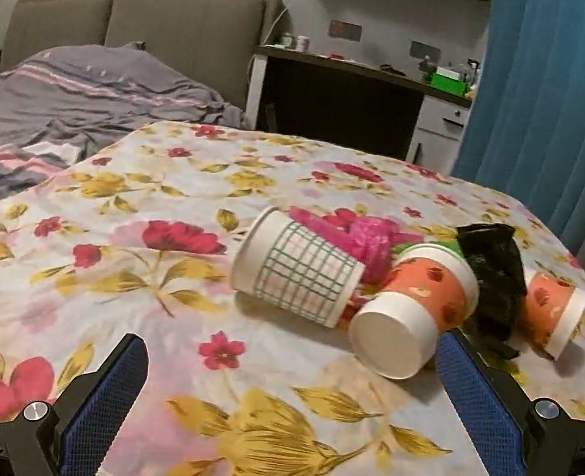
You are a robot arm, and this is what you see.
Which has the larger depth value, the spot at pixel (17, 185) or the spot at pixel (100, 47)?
The spot at pixel (100, 47) sits farther back.
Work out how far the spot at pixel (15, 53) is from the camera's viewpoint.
It's 1.533 metres away.
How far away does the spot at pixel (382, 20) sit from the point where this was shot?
I'd say 1.660 metres.
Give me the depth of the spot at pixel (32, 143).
It's about 0.719 metres away.
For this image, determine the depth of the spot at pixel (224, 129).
The camera is 0.662 metres from the spot at pixel (224, 129).
